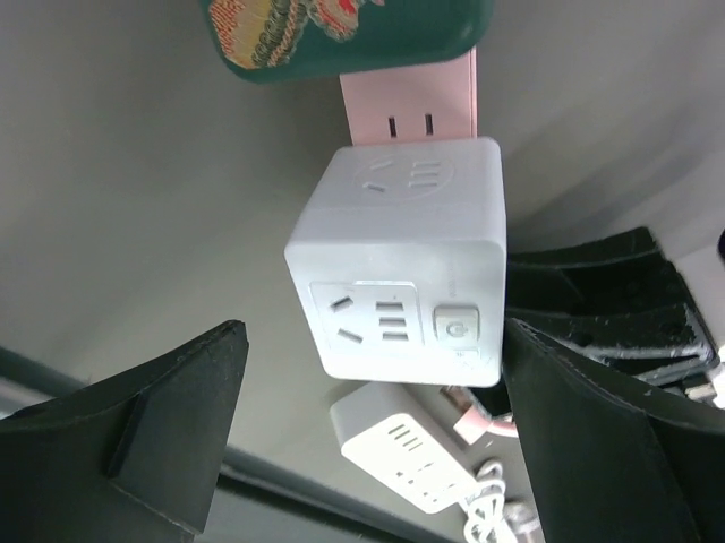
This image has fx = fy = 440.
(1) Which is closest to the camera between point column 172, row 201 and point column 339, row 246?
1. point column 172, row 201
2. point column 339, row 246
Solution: 2
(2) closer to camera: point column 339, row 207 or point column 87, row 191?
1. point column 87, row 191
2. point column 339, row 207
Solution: 2
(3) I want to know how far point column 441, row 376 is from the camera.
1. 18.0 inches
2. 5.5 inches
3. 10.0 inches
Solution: 2
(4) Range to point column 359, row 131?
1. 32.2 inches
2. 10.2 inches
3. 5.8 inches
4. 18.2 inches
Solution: 3
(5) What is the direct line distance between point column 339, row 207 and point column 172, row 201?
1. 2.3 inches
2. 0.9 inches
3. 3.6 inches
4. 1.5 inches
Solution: 3
